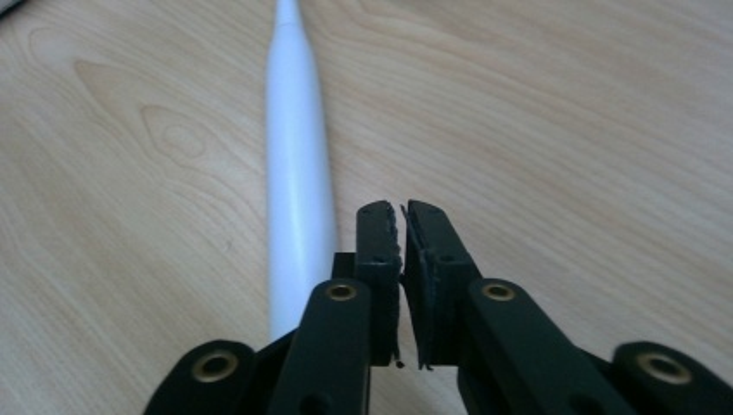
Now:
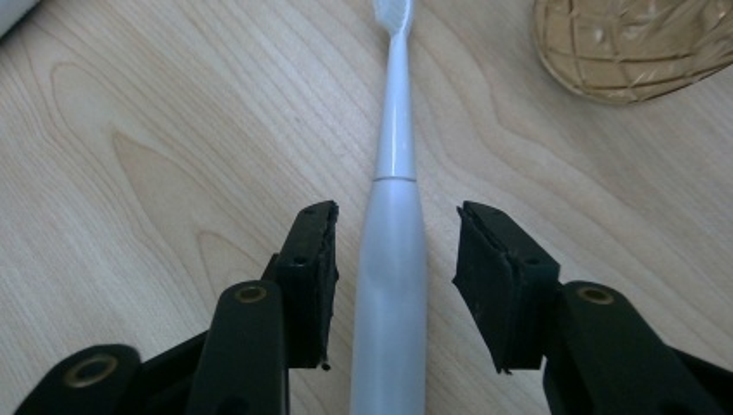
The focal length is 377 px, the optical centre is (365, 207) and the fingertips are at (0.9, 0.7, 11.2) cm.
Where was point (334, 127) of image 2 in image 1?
[249, 33]
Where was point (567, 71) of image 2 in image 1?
out of view
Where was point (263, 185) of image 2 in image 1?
[195, 71]
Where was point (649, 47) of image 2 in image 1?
out of view
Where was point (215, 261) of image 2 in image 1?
[154, 122]
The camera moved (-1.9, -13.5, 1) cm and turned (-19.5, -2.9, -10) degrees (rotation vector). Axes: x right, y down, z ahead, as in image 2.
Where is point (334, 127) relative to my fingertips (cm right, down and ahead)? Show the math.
In image 1: (249, 33)
Lens distortion: small
Without the rotation = (249, 33) rotated by (19.5, 2.9, 10) degrees = (294, -179)
Disparity in y = -179 − 127 = -306 px
Pixels from centre = -179 − 207 = -386 px
Depth = (focal length × move down − pixels from centre × move ahead) ÷ disparity = (377 × (-13.5) − (-386) × 1) ÷ (-306) = (-5089.5 − (-386)) ÷ (-306) = -4703.5 ÷ (-306) = 15.4 cm
Right of the camera = (x − centre x) × depth ÷ focal length = (334 − 365) × 15.4 ÷ 377 = -1.3 cm
Down from the camera = (y − centre y) × depth ÷ focal length = (127 − 207) × 15.4 ÷ 377 = -3.3 cm
From the fingertips = (right, down, depth) − fingertips = (-1.3, -3.3, 15.4) − (0.9, 0.7, 11.2) = (-2.2, -4.0, 4.2) cm
Between the fingers? no
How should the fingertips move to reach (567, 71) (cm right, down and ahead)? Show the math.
In image 1: out of view, so can't triangulate
Estimated depth ≈ 14.3 cm
Right of the camera = (x − centre x) × depth ÷ focal length = (567 − 365) × 14.3 ÷ 377 = 7.7 cm
Down from the camera = (y − centre y) × depth ÷ focal length = (71 − 207) × 14.3 ÷ 377 = -5.2 cm
From the fingertips = (right, down, depth) − fingertips = (7.7, -5.2, 14.3) − (0.9, 0.7, 11.2) = (6.8, -5.9, 3.1) cm
Between the fingers? no
